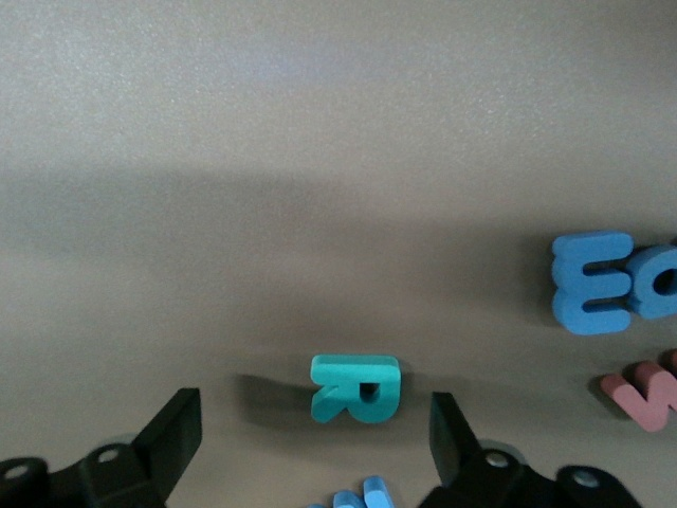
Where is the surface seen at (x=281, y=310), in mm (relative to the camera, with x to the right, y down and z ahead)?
(-23, 20, 156)

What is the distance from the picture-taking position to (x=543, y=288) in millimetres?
151

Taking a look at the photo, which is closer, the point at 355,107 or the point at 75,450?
the point at 355,107

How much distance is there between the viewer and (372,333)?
6.20 inches

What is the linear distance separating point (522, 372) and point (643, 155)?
89 mm

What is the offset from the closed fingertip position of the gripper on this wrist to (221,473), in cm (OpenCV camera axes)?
(-4.1, 3.0, 1.0)

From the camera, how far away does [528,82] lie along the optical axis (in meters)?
0.14

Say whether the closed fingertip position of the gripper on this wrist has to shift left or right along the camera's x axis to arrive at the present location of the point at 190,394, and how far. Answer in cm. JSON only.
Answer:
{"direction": "left", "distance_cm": 4.3}

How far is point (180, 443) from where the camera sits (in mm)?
132

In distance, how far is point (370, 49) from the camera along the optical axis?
13.4 centimetres

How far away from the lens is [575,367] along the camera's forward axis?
15.8 centimetres

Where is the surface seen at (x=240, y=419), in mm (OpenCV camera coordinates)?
(-42, 66, 168)

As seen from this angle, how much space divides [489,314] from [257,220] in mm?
93

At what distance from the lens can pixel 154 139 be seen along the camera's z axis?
0.14 metres

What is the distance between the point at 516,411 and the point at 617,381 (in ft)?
0.13

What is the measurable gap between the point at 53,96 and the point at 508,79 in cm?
15.5

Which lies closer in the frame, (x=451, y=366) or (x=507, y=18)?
(x=507, y=18)

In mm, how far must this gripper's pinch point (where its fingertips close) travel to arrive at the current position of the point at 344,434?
16

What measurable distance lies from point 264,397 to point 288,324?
3.3cm

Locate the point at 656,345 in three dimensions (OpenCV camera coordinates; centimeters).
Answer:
(12.0, 3.3, 15.5)

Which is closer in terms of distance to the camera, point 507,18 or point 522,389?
point 507,18

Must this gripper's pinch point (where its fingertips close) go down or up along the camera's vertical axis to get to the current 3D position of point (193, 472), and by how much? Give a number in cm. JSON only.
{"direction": "down", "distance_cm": 3.0}

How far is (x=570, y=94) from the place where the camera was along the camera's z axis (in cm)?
13.5

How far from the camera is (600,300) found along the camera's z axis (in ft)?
0.49

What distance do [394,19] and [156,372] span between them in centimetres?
15.6
